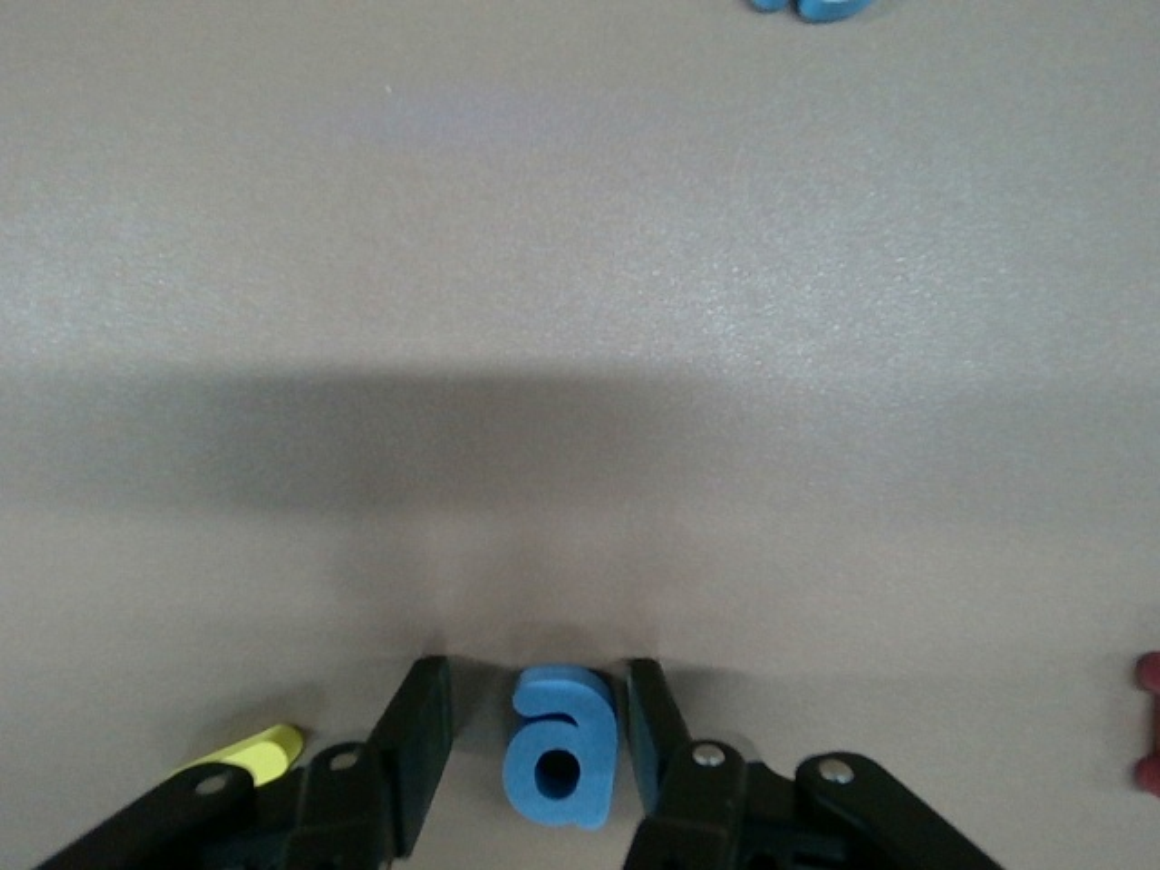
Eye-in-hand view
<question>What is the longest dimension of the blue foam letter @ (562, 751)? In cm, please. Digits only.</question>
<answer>3.4</answer>
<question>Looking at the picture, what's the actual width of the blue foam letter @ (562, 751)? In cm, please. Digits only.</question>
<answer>2.2</answer>
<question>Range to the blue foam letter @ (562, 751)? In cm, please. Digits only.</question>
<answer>15.5</answer>
